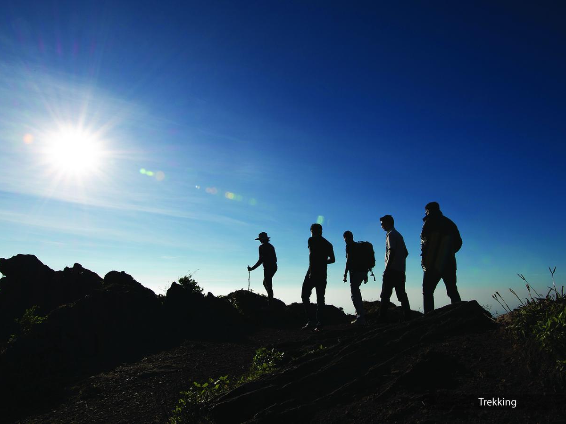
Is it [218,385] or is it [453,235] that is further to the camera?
[453,235]

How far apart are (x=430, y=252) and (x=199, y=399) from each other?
548 centimetres

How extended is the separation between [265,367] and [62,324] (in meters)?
7.27

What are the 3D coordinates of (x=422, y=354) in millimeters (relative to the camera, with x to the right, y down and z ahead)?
(1716, 1755, 4243)

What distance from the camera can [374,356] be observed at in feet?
15.2

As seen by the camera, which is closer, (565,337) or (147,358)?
(565,337)

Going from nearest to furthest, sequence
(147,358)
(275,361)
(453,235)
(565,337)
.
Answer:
(565,337) < (275,361) < (453,235) < (147,358)

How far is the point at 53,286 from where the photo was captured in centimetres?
1457

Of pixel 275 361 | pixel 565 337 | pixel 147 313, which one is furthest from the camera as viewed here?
pixel 147 313

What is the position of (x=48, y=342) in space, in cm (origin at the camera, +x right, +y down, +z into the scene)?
(-639, 357, 945)

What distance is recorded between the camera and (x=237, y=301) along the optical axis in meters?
15.5

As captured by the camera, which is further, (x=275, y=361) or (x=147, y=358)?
(x=147, y=358)

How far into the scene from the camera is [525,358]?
3.51 meters

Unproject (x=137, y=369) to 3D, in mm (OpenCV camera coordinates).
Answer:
(-3404, 3695, 8097)

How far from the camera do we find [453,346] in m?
4.29

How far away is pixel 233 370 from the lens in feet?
24.5

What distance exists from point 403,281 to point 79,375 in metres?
8.23

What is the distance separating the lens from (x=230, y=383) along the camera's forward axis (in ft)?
19.5

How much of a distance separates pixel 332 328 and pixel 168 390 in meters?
6.70

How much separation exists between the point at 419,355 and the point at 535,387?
48.7 inches

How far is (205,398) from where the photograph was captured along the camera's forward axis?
516 centimetres

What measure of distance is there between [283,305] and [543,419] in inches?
518

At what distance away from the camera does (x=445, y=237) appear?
7596mm
